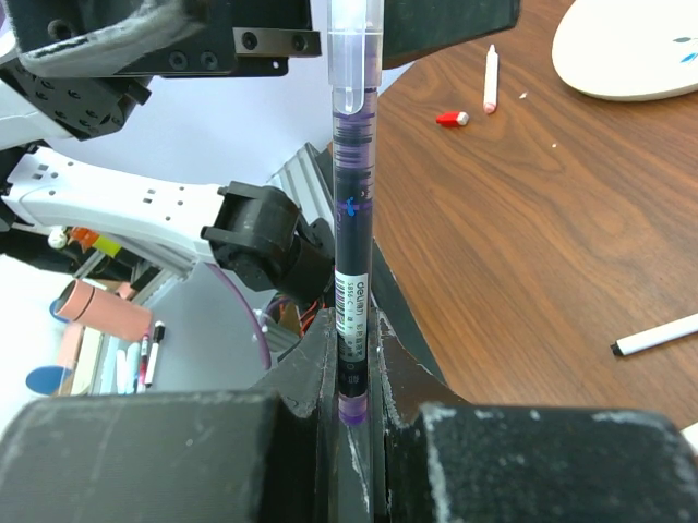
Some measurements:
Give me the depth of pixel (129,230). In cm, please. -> roughly 40.6 centimetres
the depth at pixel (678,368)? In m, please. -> roughly 0.254 metres
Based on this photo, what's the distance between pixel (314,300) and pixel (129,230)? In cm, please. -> roughly 19.5 centimetres
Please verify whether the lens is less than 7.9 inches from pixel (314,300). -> nope
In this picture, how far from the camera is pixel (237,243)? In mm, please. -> roughly 378 millimetres
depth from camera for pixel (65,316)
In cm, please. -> roughly 66.8 centimetres
